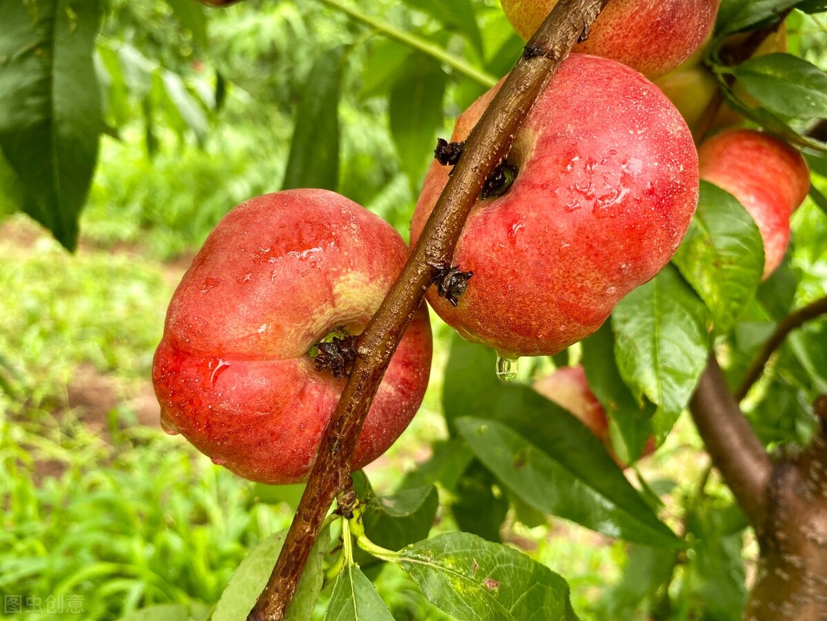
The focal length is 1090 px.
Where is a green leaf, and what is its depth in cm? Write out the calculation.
Pixel: (545, 435)
Edge pixels: (449, 359), (672, 541)
Apparent span = √((672 − 449)² + (541 − 359)²) = 288 px
True span ≈ 9.3 cm
Depth = focal length × true span / apparent span = 1090 × 9.3 / 288 = 35.2 cm
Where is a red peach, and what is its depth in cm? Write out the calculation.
Pixel: (570, 211)
Edge pixels: (483, 343), (654, 87)
Apparent span = √((654 − 483)² + (343 − 87)²) = 308 px
True span ≈ 6.7 cm
Depth = focal length × true span / apparent span = 1090 × 6.7 / 308 = 23.7 cm
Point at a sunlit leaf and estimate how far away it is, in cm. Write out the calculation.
Pixel: (564, 484)
Edge pixels: (456, 423), (678, 544)
Apparent span = √((678 − 456)² + (544 − 423)²) = 253 px
True span ≈ 7.7 cm
Depth = focal length × true span / apparent span = 1090 × 7.7 / 253 = 33.2 cm
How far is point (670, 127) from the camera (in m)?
0.239
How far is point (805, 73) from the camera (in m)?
0.267
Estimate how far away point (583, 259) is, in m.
0.234
